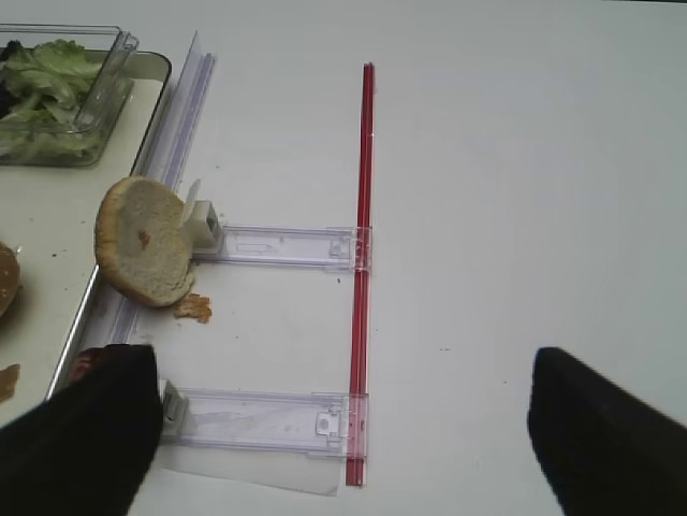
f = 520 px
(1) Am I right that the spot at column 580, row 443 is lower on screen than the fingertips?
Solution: yes
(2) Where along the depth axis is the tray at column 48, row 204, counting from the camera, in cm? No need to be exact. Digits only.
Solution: 43
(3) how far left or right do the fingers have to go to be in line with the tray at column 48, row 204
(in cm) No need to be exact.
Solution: left by 24
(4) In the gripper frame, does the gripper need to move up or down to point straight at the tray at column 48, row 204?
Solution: down
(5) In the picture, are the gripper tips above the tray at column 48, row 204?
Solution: no
